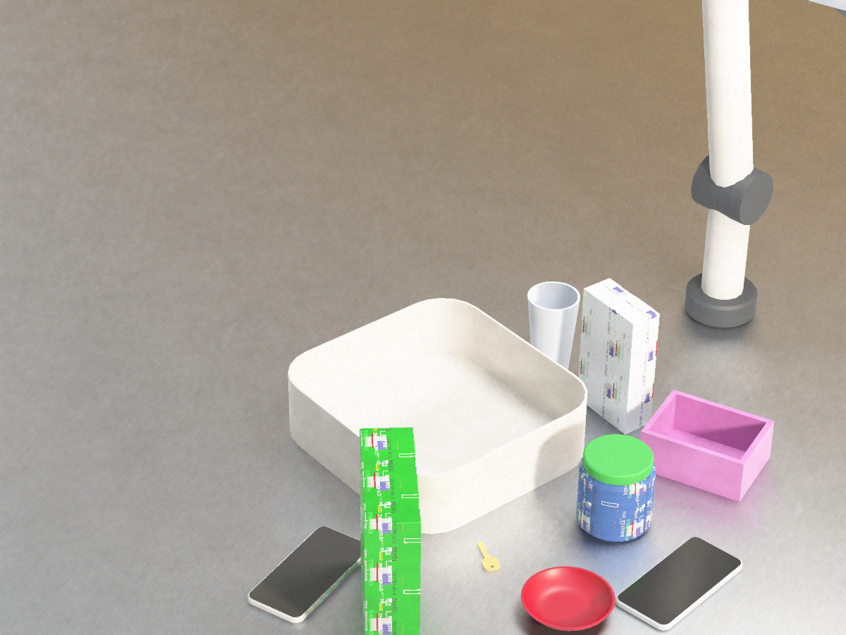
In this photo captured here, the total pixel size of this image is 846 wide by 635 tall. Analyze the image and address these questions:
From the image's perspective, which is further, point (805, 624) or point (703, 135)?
point (703, 135)

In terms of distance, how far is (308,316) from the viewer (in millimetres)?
3036

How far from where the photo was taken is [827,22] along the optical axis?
3.776 meters

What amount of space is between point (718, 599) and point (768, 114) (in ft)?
3.789

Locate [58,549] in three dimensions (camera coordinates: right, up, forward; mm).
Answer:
(-427, -271, 2631)

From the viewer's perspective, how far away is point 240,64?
11.915 feet

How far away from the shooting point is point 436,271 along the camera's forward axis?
313.0 cm

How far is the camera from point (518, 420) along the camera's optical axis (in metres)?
2.842

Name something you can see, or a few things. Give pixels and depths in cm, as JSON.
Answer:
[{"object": "bin", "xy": [708, 444], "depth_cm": 280.4}, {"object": "cup", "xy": [553, 319], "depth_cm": 286.3}]

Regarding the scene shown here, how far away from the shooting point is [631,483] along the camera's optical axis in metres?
2.602

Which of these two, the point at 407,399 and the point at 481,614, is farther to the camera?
the point at 407,399

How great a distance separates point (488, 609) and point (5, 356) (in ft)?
2.597

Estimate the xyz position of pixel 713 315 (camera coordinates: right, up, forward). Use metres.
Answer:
(0.389, 0.003, 3.009)

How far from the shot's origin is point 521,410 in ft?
9.378

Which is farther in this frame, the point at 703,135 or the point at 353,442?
the point at 703,135

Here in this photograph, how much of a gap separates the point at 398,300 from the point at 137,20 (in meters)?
0.946

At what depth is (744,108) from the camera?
2837 mm
